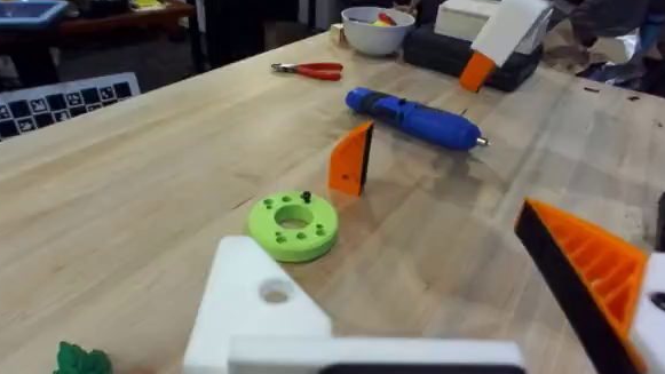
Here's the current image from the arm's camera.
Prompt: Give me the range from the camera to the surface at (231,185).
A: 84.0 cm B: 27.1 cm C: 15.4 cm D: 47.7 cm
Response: D: 47.7 cm

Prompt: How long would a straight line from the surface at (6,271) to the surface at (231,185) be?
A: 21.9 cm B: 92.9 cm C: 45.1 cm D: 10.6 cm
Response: A: 21.9 cm

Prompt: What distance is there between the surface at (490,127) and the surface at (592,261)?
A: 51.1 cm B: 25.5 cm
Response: A: 51.1 cm

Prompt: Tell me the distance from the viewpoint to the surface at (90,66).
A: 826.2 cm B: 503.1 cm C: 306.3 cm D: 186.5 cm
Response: C: 306.3 cm

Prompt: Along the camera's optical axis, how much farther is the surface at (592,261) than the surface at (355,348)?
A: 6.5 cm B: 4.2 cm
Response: A: 6.5 cm

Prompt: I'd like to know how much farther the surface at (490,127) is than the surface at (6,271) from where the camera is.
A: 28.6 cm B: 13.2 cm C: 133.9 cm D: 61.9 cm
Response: A: 28.6 cm

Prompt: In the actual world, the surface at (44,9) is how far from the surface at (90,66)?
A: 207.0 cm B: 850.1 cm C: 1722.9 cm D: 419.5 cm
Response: A: 207.0 cm

